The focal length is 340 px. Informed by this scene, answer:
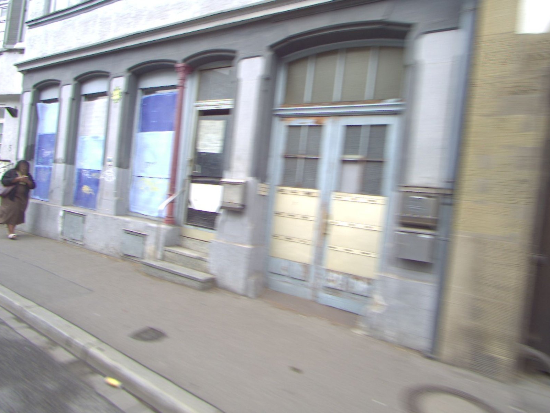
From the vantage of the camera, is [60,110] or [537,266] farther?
[60,110]

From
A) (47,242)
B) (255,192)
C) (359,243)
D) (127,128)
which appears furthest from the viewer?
(47,242)

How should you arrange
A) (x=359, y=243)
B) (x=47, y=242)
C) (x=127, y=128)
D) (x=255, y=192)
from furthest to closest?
1. (x=47, y=242)
2. (x=127, y=128)
3. (x=255, y=192)
4. (x=359, y=243)

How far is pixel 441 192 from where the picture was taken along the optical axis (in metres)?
3.32

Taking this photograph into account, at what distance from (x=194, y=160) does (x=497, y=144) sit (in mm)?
4362

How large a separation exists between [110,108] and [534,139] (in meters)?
6.71

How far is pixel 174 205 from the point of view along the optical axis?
5735mm

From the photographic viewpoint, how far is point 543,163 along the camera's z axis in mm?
2824

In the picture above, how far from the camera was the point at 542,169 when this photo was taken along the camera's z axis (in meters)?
2.83

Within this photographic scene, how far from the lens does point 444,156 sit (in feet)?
11.2

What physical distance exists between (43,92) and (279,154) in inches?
277

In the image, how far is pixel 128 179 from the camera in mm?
6572

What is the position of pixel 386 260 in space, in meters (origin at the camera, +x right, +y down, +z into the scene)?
(1.28, 0.60, 3.84)

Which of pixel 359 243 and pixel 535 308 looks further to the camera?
pixel 359 243

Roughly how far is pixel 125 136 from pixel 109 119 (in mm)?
535

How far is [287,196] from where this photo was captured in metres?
4.73

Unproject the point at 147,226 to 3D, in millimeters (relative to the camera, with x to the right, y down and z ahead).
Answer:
(-2115, 322, 5752)

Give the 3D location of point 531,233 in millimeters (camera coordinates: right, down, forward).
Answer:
(2235, 225, 2854)

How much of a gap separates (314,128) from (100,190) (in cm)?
447

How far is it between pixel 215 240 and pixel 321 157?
189 centimetres

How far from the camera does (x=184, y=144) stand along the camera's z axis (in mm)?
5825

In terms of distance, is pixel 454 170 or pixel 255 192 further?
pixel 255 192

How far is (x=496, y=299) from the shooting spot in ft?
9.58
